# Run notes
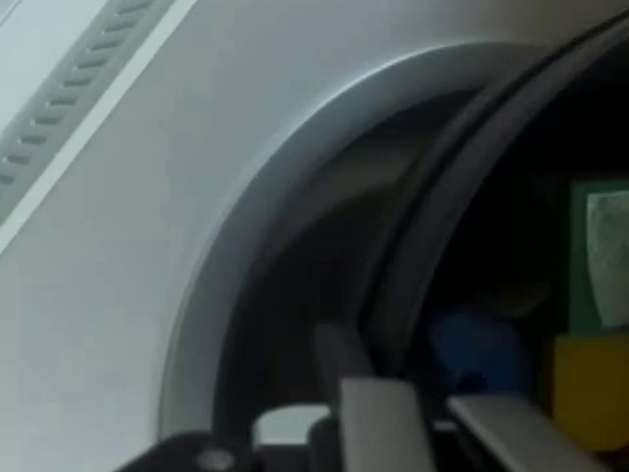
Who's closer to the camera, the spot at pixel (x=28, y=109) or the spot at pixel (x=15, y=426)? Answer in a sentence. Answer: The spot at pixel (x=15, y=426) is the nearer one.
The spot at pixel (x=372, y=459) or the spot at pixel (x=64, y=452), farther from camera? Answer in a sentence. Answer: The spot at pixel (x=64, y=452), it's more distant.
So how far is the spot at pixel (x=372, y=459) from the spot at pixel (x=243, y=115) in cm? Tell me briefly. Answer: Just about 10.5cm.
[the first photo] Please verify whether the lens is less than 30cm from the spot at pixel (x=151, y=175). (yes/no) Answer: yes
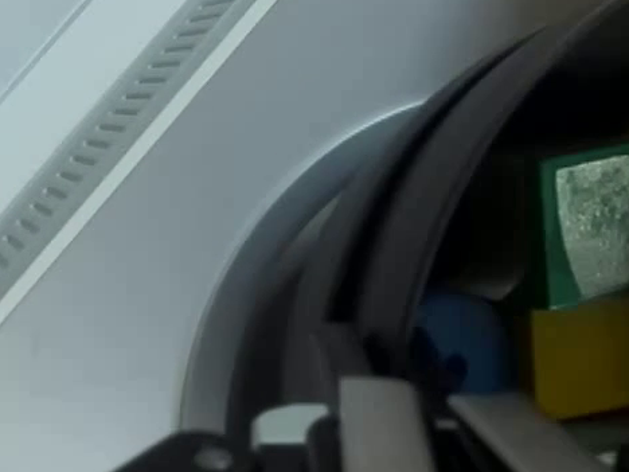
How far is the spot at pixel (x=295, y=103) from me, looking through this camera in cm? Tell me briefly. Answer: About 24.2cm.
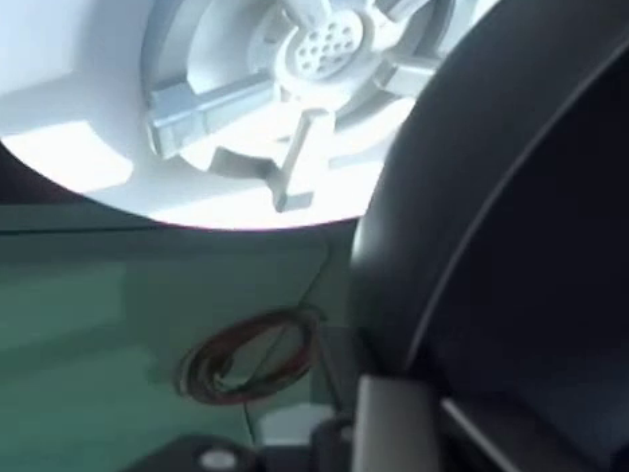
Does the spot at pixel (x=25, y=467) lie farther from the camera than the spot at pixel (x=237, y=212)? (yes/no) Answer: yes
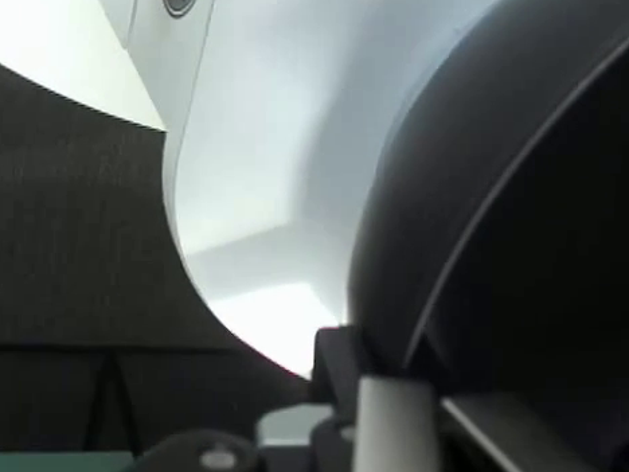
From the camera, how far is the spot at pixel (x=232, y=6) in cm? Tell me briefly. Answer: 24.2cm.
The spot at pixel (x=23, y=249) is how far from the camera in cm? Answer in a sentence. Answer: It's about 159.6cm away.
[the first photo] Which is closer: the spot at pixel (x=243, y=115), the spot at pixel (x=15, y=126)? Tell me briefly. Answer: the spot at pixel (x=243, y=115)
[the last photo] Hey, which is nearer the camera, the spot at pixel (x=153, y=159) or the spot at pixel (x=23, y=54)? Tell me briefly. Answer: The spot at pixel (x=23, y=54).
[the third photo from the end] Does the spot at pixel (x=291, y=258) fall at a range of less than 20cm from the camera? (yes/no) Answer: no
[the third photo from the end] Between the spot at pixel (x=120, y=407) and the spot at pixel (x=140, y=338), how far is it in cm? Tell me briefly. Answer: approx 1.7cm
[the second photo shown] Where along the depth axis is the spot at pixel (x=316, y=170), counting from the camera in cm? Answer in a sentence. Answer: It's about 24.6cm away.
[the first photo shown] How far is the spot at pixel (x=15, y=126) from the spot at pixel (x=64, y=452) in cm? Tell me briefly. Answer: Around 10.7cm.
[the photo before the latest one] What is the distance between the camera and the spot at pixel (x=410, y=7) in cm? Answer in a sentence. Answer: The camera is 34.4cm from the spot at pixel (x=410, y=7).
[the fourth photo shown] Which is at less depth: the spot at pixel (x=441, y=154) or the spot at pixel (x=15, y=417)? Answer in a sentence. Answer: The spot at pixel (x=441, y=154) is nearer.
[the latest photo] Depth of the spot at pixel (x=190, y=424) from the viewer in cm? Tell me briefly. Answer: Approximately 187.2cm.
